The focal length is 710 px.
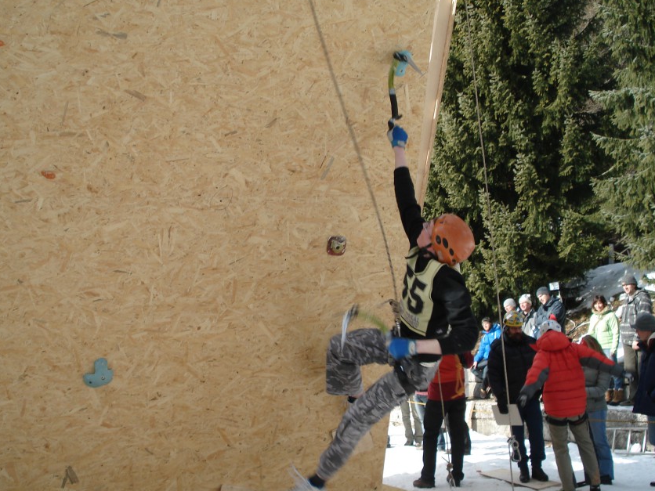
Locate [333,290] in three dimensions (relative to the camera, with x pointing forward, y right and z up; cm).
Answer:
(514, 4, -32)

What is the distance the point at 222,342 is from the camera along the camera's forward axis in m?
4.88

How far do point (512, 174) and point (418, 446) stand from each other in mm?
8917

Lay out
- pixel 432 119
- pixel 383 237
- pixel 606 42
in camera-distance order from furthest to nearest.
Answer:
pixel 606 42, pixel 432 119, pixel 383 237

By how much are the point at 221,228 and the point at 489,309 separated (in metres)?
13.1

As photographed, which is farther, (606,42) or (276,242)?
(606,42)

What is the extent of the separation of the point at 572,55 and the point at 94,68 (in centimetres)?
1348

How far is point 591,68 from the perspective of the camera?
16.0m

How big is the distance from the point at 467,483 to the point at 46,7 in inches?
256

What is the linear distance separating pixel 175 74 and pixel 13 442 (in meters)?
2.54

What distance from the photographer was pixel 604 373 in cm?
792

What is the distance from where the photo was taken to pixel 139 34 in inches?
179

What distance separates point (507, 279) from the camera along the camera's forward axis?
15.8 m

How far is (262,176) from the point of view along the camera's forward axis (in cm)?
488

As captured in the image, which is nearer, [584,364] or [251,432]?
[251,432]

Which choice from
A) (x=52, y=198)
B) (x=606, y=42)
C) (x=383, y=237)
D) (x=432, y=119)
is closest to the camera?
(x=52, y=198)

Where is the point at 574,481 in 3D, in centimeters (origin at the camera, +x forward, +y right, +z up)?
(732, 255, -243)

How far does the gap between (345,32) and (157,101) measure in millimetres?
1362

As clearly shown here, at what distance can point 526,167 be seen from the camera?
52.4 feet

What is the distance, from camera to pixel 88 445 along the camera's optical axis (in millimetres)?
4566

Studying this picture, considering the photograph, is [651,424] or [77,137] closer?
[77,137]

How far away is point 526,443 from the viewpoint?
985 cm

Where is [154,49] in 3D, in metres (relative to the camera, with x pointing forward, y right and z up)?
(4.58, -1.11, 1.26)
